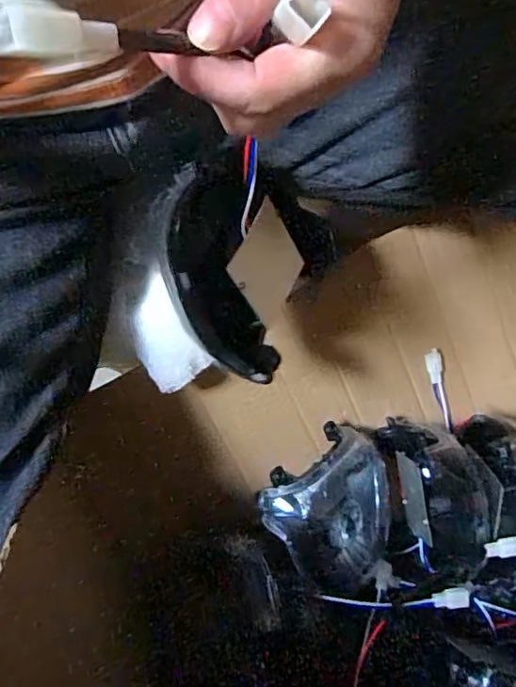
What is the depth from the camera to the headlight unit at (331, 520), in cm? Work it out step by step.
Edges: (328, 422), (328, 595)
Physical span parallel to the image plane ≈ 14.6 cm
Span in pixels = 595 - 422 = 173 px
Focal length ≈ 550 px
Depth = focal length * physical span / span in pixels = 550 * 14.6 / 173 = 46.4 cm
